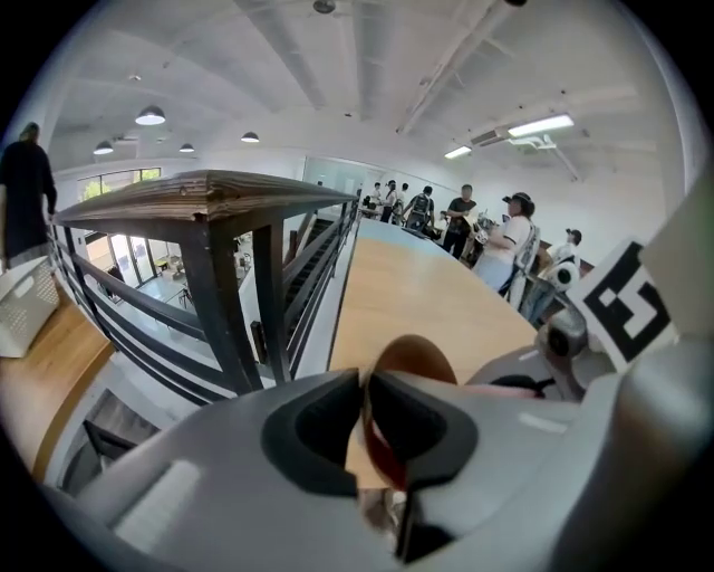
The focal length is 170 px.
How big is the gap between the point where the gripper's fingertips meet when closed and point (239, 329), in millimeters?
223

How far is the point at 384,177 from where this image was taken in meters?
4.762

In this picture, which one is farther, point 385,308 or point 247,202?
point 385,308

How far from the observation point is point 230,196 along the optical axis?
0.445ft

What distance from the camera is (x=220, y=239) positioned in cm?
14.8

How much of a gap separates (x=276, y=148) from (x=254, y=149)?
0.752 meters

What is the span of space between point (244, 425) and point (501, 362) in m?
0.168

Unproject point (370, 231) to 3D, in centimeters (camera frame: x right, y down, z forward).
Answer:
(7.9, -45.4, 139.4)

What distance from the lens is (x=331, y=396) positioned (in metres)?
0.074

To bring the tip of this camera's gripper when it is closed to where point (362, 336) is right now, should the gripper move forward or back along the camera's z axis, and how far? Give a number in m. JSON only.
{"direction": "forward", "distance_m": 0.233}

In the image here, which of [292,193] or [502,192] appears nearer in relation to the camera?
[292,193]

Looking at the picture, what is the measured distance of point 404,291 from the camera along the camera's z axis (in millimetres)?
568

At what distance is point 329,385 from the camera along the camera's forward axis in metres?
0.079

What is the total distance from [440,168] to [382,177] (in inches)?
74.06

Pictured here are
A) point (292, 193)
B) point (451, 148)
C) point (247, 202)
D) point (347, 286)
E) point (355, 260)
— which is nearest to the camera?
point (247, 202)

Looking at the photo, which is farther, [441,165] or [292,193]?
[441,165]

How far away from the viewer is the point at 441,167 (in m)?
4.358

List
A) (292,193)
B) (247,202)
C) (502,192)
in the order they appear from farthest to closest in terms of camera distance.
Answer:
(502,192) > (292,193) > (247,202)

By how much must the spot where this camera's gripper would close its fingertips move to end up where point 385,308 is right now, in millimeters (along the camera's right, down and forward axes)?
(57, 12, 340)

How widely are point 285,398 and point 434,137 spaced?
20.787 ft

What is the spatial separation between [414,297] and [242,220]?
1.647 feet

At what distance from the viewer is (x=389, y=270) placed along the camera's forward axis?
697 mm

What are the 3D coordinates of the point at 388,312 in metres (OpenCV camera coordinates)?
(0.073, 0.073, 0.442)

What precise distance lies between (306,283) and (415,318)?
1.668ft

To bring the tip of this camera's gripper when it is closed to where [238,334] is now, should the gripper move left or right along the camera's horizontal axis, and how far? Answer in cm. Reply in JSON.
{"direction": "left", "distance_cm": 19.6}

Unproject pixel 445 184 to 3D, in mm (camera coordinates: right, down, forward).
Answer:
(2700, -3223, 4607)

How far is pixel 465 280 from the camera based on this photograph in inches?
32.89
